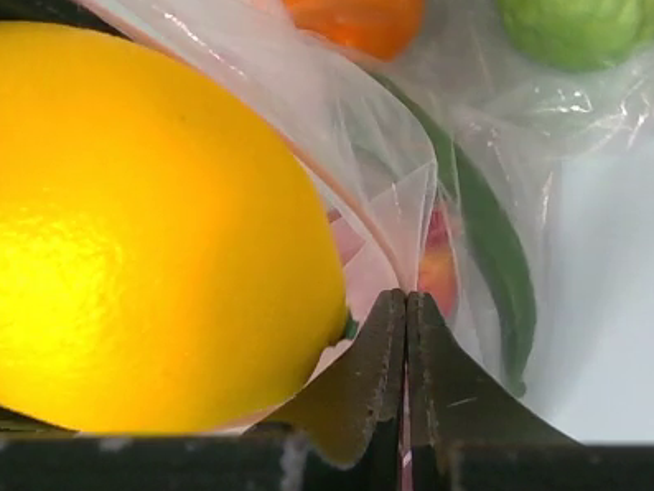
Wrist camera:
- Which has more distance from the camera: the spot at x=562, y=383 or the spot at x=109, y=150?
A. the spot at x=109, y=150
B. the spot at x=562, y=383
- B
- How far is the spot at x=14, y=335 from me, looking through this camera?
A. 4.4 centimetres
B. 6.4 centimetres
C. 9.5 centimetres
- C
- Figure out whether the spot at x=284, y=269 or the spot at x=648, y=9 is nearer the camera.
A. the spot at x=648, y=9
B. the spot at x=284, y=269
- B
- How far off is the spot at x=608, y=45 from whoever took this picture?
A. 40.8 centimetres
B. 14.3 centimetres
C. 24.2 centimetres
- C
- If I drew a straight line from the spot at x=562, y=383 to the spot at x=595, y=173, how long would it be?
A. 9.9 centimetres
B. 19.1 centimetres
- A
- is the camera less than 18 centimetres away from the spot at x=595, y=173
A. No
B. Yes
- A
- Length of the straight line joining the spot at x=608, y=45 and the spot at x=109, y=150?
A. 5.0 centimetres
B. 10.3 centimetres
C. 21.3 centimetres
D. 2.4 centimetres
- C
